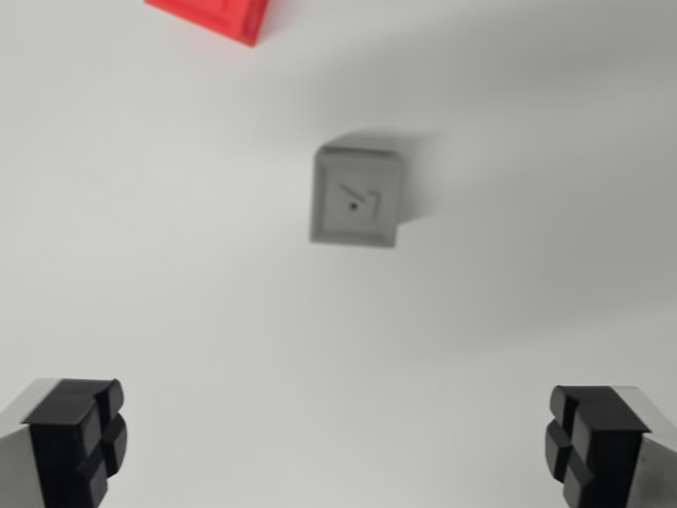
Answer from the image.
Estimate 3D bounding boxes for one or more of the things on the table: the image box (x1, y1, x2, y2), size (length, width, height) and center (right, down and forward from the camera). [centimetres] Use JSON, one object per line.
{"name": "gray square block", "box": [311, 147, 404, 247], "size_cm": [5.5, 5.3, 5.2], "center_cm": [1.2, -4.0, 34.9]}

